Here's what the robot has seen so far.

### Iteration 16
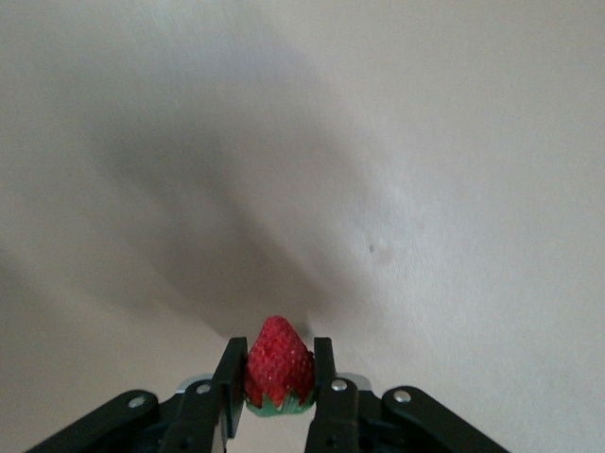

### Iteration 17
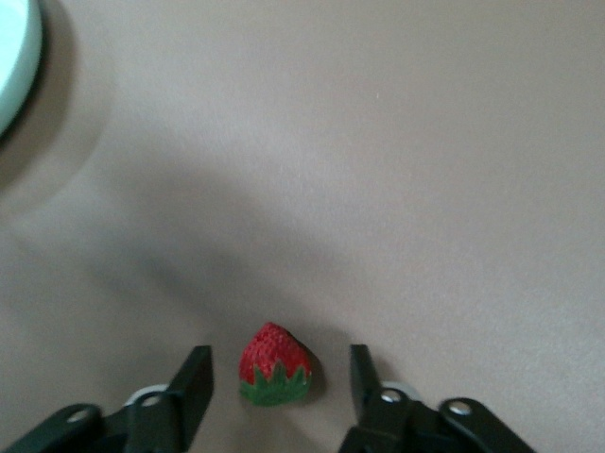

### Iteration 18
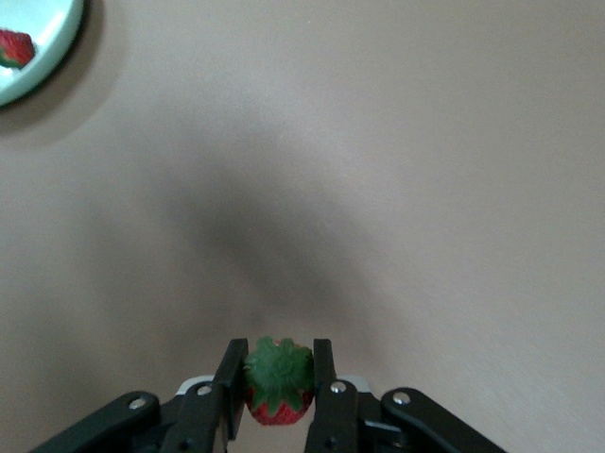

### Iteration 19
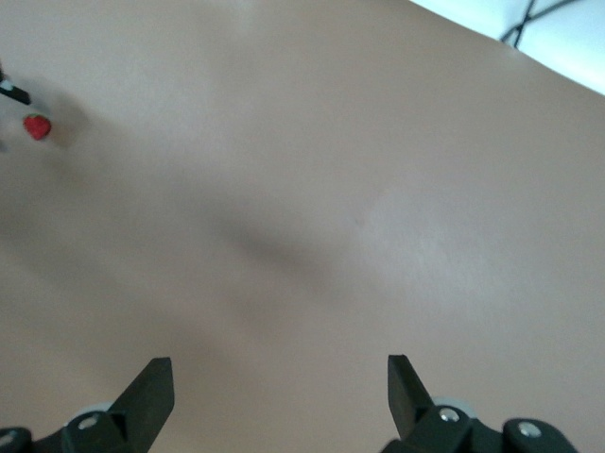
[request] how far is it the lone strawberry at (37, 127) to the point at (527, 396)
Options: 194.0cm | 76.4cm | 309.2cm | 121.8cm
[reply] 76.4cm
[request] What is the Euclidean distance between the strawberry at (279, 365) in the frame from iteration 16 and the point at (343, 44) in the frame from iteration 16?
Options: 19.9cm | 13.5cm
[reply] 13.5cm
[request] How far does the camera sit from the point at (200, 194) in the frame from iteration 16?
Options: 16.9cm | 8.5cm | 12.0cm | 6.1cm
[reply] 16.9cm
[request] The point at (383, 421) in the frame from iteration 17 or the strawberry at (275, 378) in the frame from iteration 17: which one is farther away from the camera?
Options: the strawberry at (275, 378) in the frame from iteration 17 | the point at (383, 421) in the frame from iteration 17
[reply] the strawberry at (275, 378) in the frame from iteration 17
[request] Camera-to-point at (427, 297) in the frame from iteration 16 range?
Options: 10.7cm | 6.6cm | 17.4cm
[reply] 17.4cm
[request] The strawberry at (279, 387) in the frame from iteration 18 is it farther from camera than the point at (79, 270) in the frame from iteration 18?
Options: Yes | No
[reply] No
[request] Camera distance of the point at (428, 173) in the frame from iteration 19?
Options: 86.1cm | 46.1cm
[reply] 46.1cm
